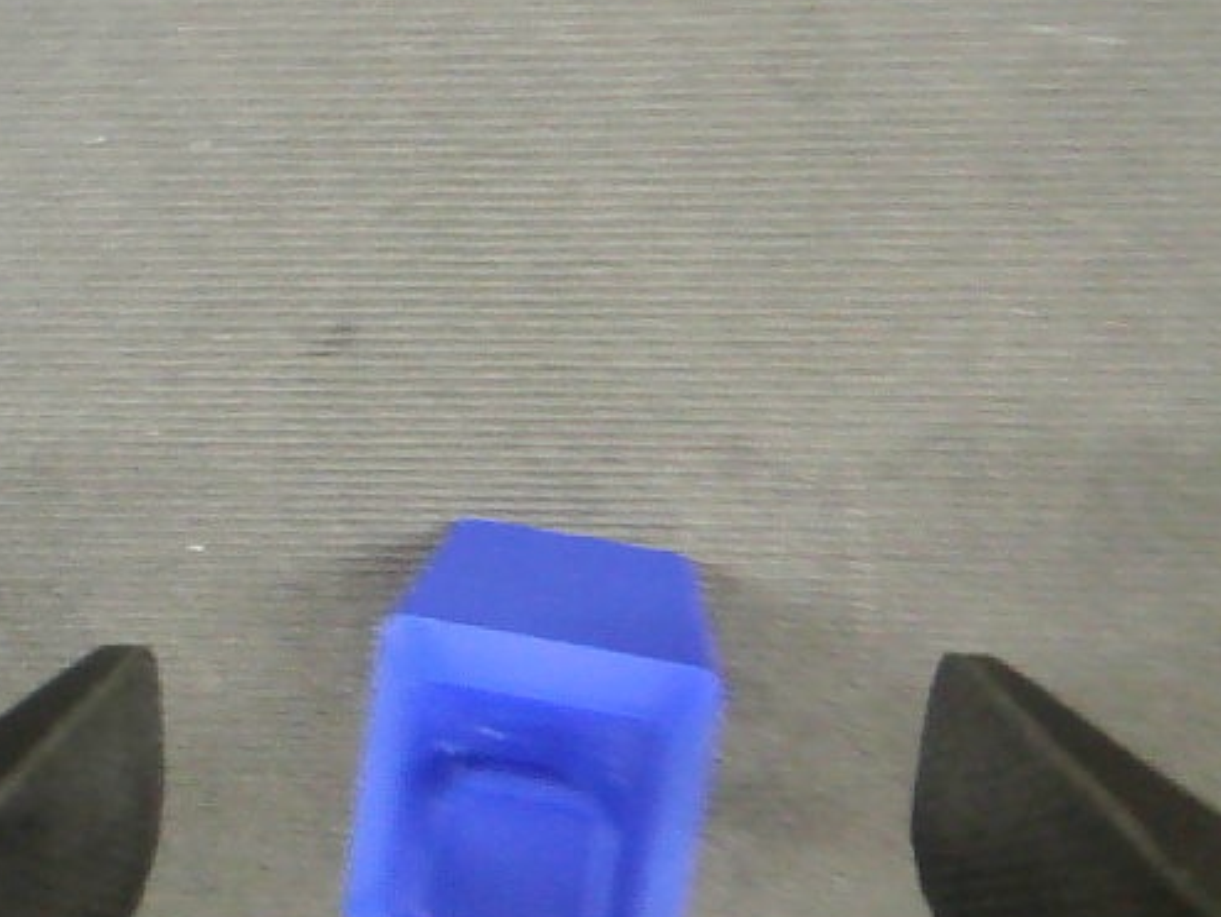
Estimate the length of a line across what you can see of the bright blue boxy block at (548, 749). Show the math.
Actual size: about 4.4 cm
Edge pixels: (371, 717), (706, 778)
Size in the image = sqrt((706 - 371)^2 + (778 - 717)^2) = 341 px
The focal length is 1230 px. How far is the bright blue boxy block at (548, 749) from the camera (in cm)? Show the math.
Depth = focal length * actual size / size in the image = 1230 * 4.4 / 341 = 15.9 cm
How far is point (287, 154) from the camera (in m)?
0.230
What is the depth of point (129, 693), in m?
0.108
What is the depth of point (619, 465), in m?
0.230
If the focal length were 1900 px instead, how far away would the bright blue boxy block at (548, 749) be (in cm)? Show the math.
Depth = focal length * actual size / size in the image = 1900 * 4.4 / 341 = 24.5 cm
